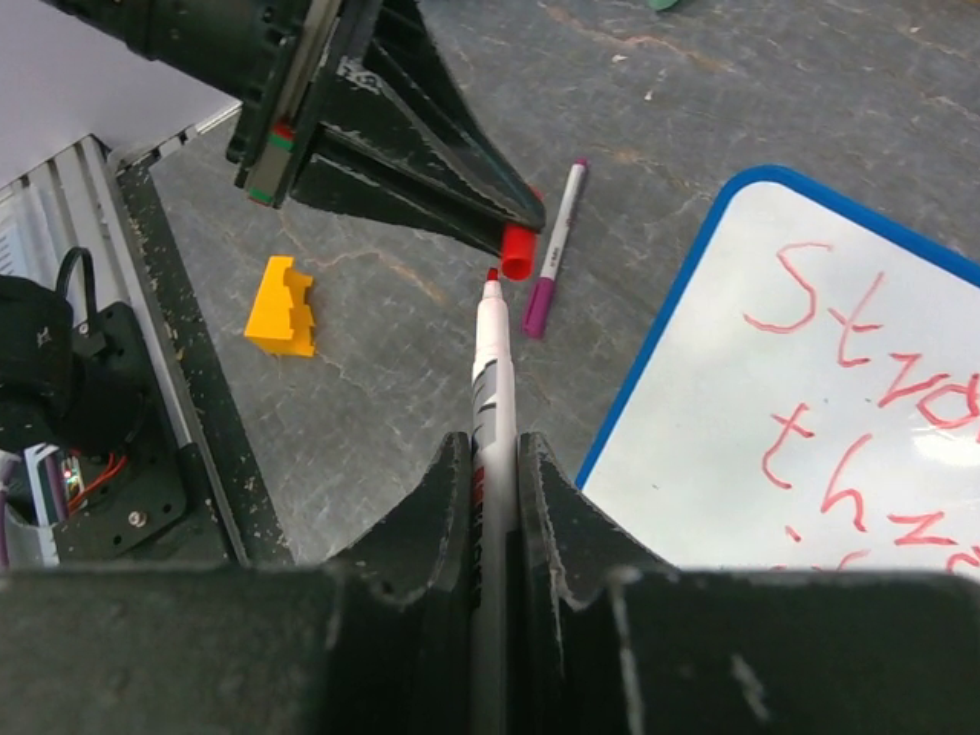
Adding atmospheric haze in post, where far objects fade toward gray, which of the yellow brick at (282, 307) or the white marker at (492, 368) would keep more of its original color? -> the white marker
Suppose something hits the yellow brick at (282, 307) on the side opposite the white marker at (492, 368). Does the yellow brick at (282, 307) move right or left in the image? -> right
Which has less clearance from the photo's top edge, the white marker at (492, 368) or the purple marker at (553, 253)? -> the purple marker
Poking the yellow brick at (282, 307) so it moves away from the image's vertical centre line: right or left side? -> right
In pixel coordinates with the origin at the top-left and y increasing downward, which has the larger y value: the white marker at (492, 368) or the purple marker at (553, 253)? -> the white marker
